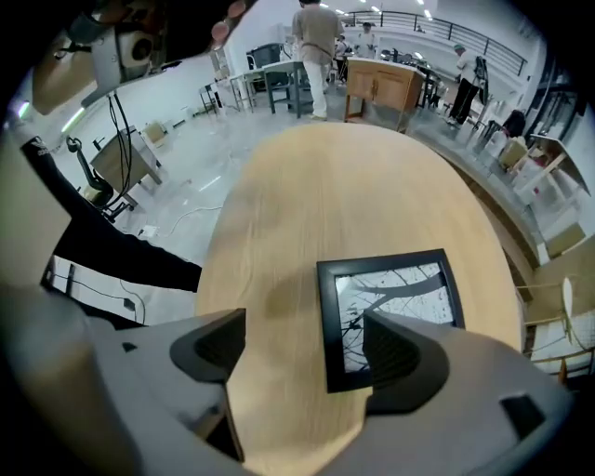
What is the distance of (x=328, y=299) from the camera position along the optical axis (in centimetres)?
12.3

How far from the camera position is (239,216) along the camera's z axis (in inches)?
7.34

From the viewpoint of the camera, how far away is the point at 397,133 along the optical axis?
307 mm

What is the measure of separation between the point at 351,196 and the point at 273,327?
0.189m

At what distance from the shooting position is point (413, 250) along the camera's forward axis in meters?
0.142

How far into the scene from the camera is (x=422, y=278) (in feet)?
0.396

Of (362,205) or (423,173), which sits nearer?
(362,205)

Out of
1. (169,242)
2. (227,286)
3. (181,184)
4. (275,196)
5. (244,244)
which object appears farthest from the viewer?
(181,184)

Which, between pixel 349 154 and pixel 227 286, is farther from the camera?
pixel 349 154

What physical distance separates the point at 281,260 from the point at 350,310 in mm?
86

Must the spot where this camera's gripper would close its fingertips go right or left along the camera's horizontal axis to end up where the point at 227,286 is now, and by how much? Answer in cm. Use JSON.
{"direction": "left", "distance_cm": 7.3}

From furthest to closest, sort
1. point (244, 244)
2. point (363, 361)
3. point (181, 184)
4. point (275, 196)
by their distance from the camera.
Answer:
1. point (181, 184)
2. point (275, 196)
3. point (244, 244)
4. point (363, 361)

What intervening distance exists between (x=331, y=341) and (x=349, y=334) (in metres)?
0.017

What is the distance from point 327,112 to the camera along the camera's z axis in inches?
55.02

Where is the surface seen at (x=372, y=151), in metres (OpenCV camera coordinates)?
(0.155, -0.191, 0.249)

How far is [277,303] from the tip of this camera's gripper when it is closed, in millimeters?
29

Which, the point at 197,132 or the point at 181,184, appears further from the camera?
the point at 197,132

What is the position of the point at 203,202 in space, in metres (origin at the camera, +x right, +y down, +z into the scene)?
(-0.711, -0.283, 0.894)

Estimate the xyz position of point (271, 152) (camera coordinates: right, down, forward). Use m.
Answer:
(-0.059, -0.189, 0.266)

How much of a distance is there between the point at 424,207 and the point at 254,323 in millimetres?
276

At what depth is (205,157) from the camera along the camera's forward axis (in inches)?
48.48

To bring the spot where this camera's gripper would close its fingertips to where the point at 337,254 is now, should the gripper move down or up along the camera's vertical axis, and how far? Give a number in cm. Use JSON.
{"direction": "up", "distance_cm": 3.8}

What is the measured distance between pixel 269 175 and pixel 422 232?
0.821 ft

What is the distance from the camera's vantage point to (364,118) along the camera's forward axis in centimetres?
122.2

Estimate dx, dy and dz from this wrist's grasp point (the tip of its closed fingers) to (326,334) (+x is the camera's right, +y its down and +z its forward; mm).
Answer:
(31, 31, 5)

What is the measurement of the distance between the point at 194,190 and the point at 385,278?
1.364 metres

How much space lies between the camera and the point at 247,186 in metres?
0.216
